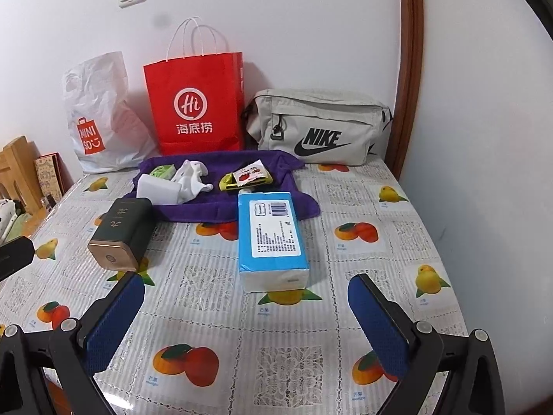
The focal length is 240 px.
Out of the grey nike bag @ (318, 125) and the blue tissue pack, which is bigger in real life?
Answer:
The grey nike bag.
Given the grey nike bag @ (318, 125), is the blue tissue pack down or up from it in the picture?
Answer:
Down.
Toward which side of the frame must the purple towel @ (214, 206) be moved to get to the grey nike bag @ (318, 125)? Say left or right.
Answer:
Right.
